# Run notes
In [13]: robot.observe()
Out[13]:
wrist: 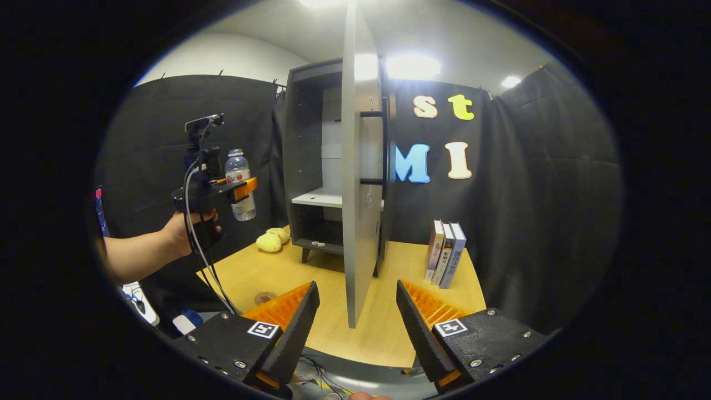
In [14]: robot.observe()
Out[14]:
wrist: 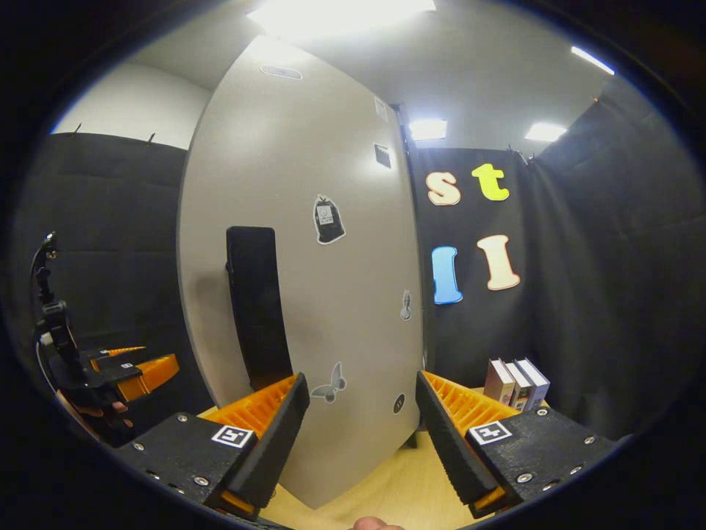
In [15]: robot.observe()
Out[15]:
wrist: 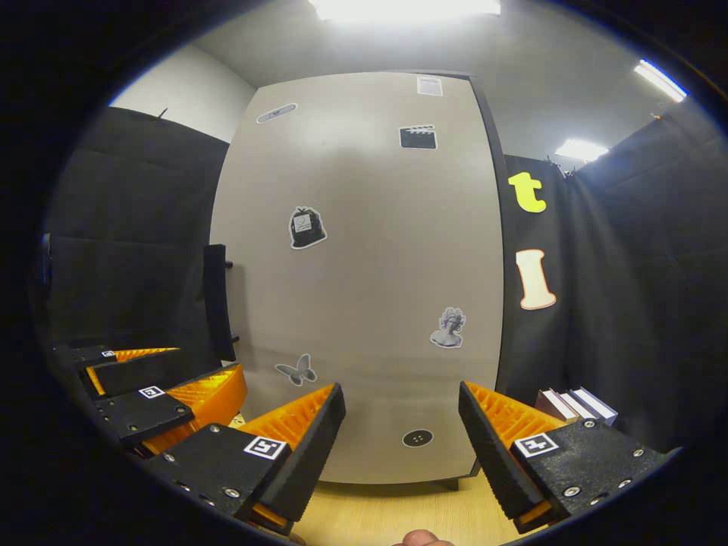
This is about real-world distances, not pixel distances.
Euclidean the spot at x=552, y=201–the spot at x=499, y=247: 46.0 inches
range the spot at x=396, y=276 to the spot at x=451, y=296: 2.1 inches
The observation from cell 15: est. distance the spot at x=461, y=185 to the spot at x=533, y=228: 39.2 inches
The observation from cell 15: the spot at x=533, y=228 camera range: 36.0 inches
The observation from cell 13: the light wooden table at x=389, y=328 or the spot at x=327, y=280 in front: The light wooden table at x=389, y=328
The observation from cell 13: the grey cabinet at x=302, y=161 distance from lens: 26.5 inches
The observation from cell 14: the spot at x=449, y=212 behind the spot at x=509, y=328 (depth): 9.9 inches
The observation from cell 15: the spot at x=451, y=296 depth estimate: 8.0 inches
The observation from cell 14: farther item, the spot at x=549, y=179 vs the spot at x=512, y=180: The spot at x=512, y=180
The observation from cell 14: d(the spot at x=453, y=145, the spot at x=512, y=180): 18.6 inches
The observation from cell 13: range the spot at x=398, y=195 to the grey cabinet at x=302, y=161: 27.8 inches
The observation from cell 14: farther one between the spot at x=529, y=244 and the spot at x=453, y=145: The spot at x=453, y=145
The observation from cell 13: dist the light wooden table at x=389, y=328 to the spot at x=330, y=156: 31.1 inches
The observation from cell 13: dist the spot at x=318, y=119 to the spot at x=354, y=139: 26.4 inches
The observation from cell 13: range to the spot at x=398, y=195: 45.6 inches
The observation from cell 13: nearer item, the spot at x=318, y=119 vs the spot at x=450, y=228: The spot at x=450, y=228
